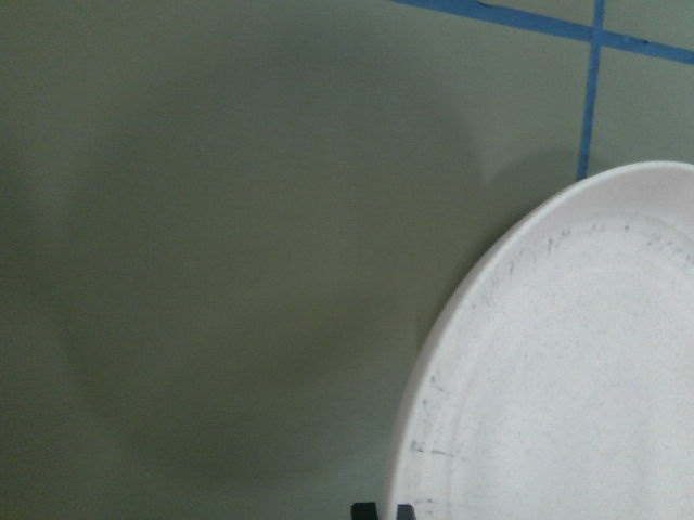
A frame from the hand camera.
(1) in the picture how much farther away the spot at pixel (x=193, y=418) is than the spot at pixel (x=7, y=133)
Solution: around 53 millimeters
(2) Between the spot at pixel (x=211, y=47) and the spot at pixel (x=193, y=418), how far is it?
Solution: around 174 millimeters
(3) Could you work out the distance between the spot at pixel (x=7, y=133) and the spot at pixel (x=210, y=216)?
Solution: around 84 millimeters
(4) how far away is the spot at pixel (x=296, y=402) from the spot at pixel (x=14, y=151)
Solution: around 173 millimeters
